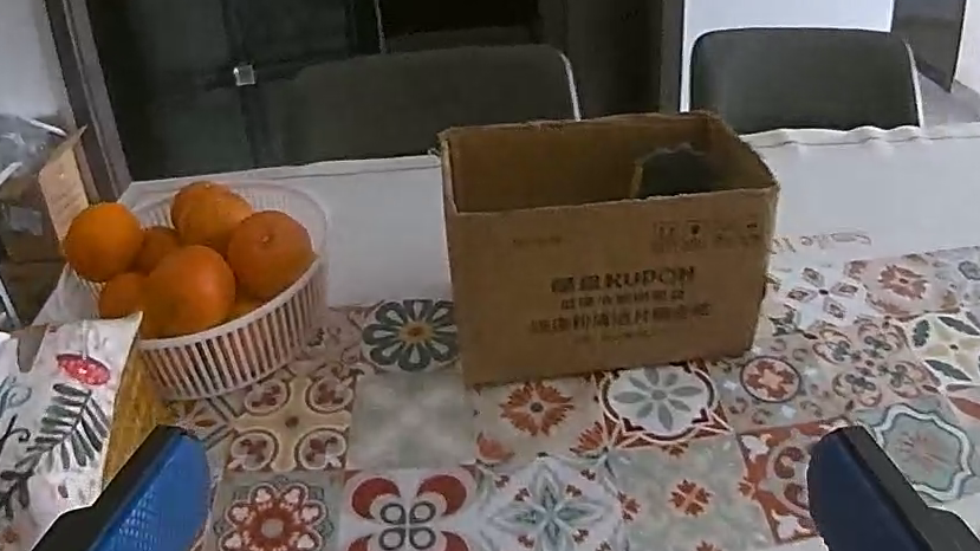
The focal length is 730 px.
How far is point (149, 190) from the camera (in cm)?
86.9
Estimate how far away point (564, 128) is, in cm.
59.9
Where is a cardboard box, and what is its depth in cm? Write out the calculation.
Position in the image: (572, 272)
Opposite edges: (450, 257), (771, 235)
Size in pixels = √((771 − 450)² + (257 − 235)²) = 322 px
True size ≈ 22.8 cm
Distance = focal length × true size ÷ size in pixels = 730 × 22.8 ÷ 322 = 51.7 cm
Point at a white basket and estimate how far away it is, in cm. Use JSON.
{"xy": [251, 348], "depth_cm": 53.7}
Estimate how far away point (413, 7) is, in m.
2.323
